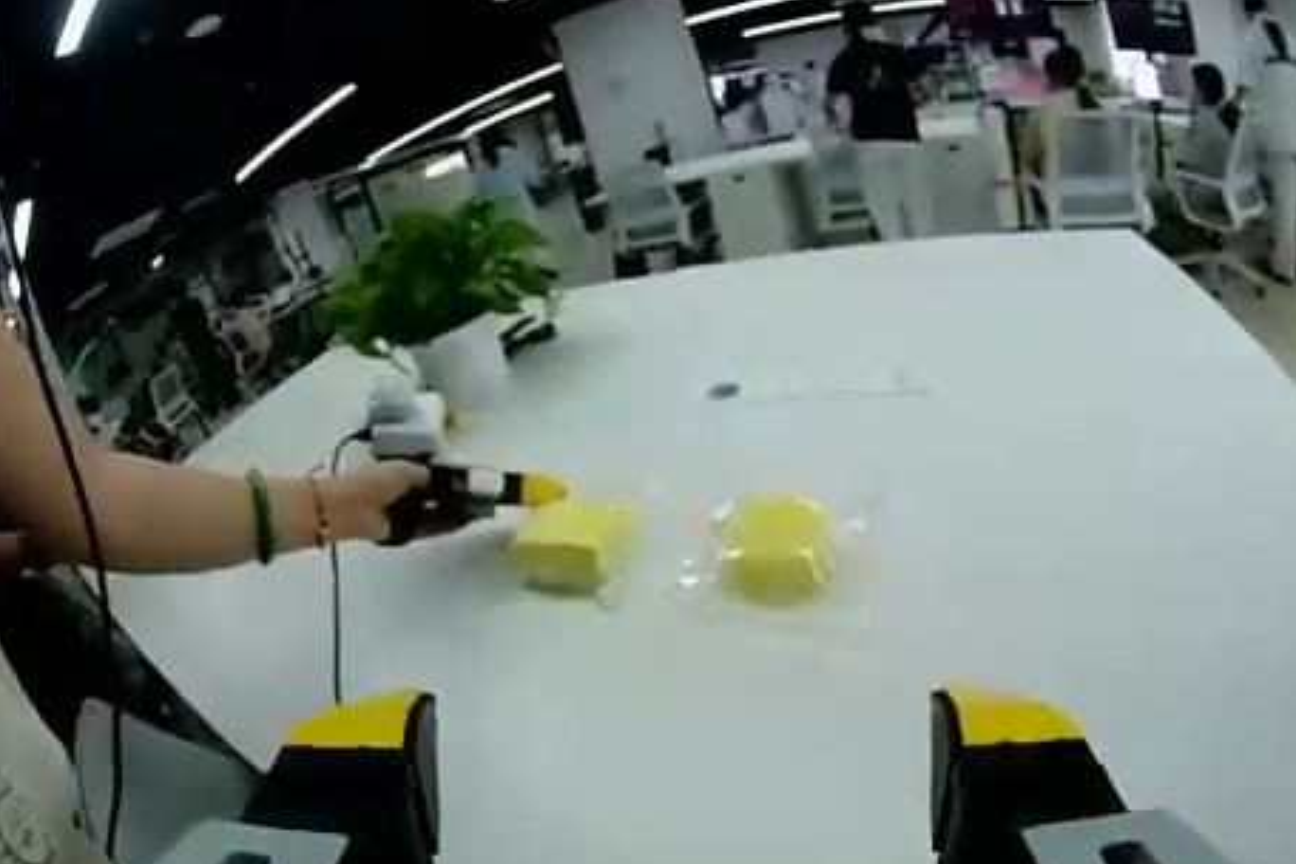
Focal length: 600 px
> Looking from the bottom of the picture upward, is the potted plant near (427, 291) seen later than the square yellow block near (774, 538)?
Yes.
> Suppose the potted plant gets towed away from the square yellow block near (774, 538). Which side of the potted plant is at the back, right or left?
Right.
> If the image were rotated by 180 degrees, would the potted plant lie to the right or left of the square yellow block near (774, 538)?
Right.
